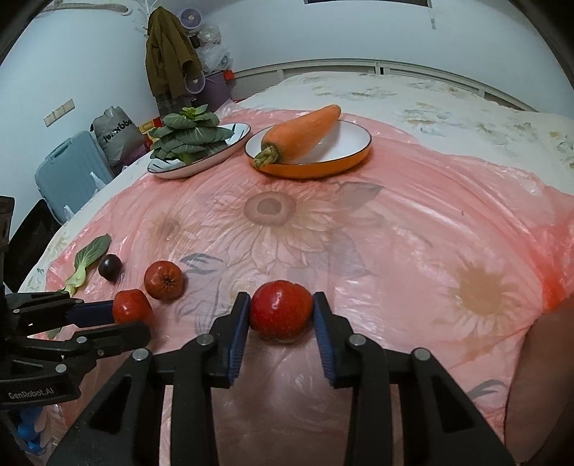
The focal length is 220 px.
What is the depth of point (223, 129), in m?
0.312
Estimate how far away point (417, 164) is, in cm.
21.2
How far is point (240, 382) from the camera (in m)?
0.105
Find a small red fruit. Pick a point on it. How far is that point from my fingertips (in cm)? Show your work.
Where the fingertips would meet: at (282, 301), depth ≈ 12.9 cm
Small red fruit: at (282, 306), depth ≈ 10.1 cm
Ahead = object depth - fingertip depth = 10.1 - 12.9 = -2.8 cm
Right of the fingertips ≈ 0.0 cm
Down from the fingertips ≈ -0.5 cm
Total distance = sqrt(ahead^2 + right^2 + down^2) = sqrt((-2.8)^2 + 0.0^2 + (-0.5)^2) = 2.8 cm
